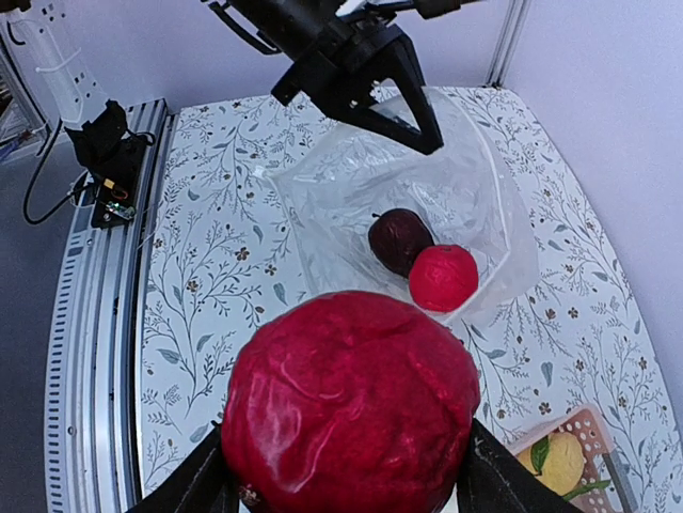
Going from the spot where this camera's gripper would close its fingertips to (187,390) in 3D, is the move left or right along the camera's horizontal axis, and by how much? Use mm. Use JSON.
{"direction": "left", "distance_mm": 178}

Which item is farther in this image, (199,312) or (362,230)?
(362,230)

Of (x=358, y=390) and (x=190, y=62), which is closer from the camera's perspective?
(x=358, y=390)

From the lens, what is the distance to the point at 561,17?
0.477m

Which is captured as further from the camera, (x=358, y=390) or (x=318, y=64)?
(x=318, y=64)

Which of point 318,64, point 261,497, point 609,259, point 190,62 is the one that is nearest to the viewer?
point 261,497

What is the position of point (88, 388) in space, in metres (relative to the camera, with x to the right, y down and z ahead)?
(-0.317, 0.166, 0.354)

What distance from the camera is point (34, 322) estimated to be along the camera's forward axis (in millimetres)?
389

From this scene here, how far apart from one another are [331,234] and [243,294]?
13.7cm

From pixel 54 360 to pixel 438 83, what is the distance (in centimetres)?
87.5

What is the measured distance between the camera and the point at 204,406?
358 mm

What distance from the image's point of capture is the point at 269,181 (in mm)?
524

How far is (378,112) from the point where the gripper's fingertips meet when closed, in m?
0.197

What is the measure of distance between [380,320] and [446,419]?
27 millimetres

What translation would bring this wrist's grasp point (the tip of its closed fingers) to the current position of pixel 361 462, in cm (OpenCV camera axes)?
(0.2, -1.1, -2.9)

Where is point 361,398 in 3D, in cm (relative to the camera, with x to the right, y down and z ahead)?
(0.4, 2.9, 6.9)

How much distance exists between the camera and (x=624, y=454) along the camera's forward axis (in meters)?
0.321

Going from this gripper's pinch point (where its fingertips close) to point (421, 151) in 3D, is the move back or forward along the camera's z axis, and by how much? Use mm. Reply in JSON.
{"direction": "forward", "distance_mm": 143}

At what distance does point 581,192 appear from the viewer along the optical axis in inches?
21.22

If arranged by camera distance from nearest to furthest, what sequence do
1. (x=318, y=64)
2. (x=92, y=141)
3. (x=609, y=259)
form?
(x=318, y=64) → (x=92, y=141) → (x=609, y=259)

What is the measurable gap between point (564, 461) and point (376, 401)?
0.334m

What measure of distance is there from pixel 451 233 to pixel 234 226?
0.942 feet

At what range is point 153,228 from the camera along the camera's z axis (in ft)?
1.566

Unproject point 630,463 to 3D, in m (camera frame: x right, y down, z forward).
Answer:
(0.373, 0.271, 0.314)

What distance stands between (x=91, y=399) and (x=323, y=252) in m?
0.356

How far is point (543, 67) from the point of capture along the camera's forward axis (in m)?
0.574

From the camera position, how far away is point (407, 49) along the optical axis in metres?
0.204
